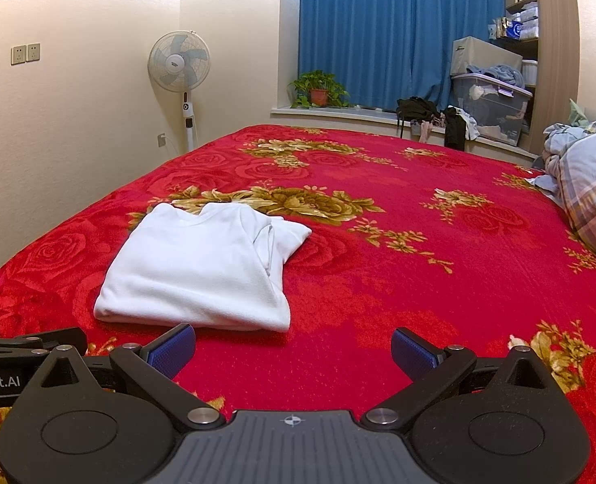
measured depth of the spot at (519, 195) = 896 mm
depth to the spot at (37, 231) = 1090 mm
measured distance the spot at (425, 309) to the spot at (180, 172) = 740 mm
